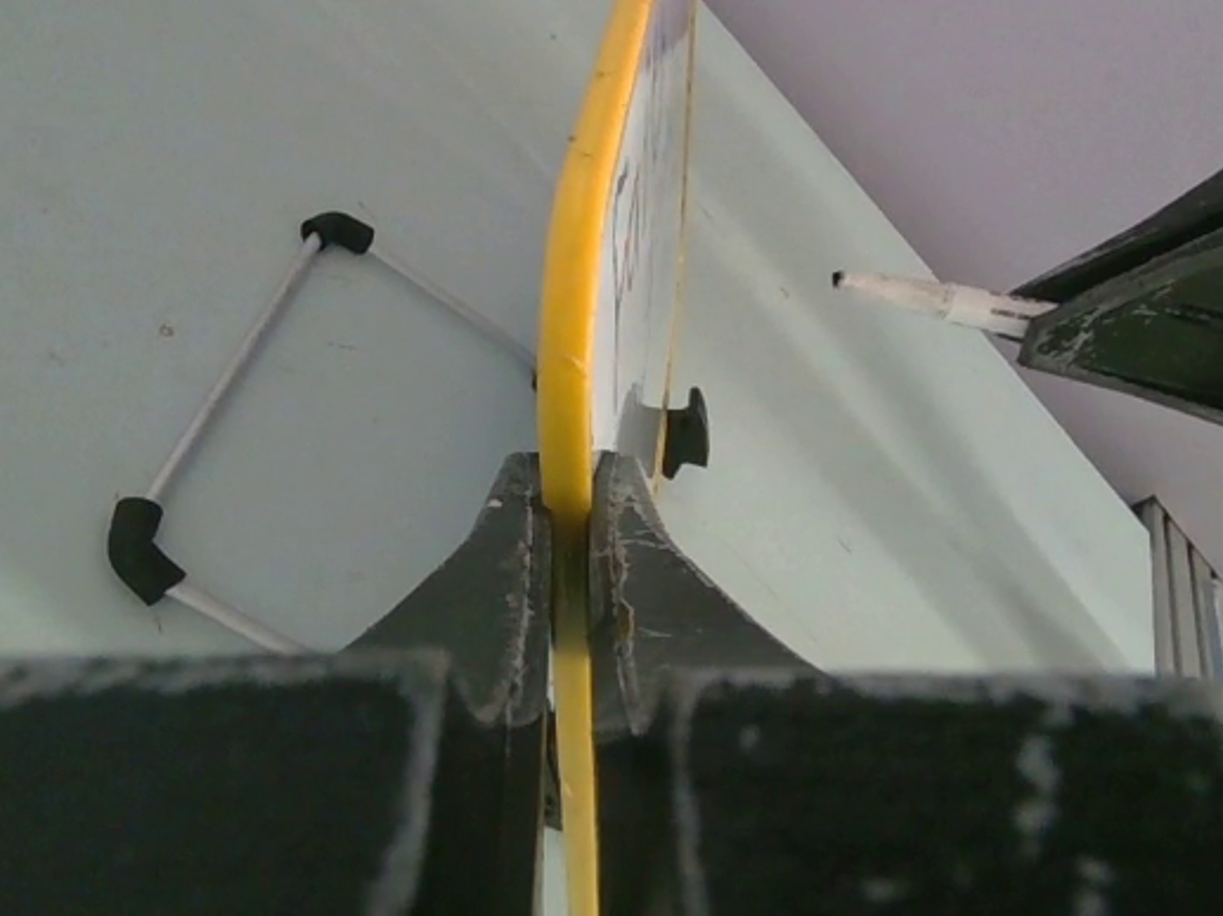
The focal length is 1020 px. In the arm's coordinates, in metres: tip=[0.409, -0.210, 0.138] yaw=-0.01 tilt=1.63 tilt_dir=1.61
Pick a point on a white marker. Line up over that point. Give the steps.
White marker: at (968, 306)
Where the gripper would land: (203, 777)
Gap right in the picture ≈ 0.114 m
Gap up in the picture ≈ 0.100 m
Picture right, in the arm's axes = (cos(yaw), sin(yaw)) = (cos(-0.01), sin(-0.01)) = (1.000, -0.010)
Picture up, in the arm's axes = (-sin(yaw), cos(yaw)) = (0.010, 1.000)
Move = gap right × picture right + gap up × picture up = 0.114 × (1.000, -0.010) + 0.100 × (0.010, 1.000) = (0.115, 0.099) m
Target = tip + move = (0.409, -0.210) + (0.115, 0.099) = (0.524, -0.111) m
Distance to move = √(0.115² + 0.099²) = 0.152 m
Lined up before moving (within 0.02 m)? 0.152 ≥ 0.02, so no
